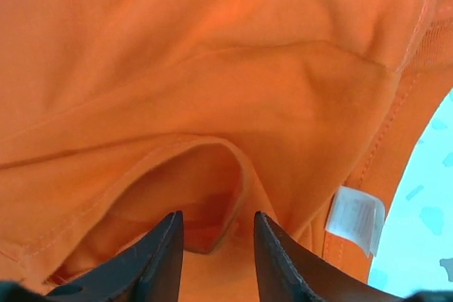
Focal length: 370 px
**Question:** gripper aperture needed for the small white label (cm)?
**Answer:** 2.6 centimeters

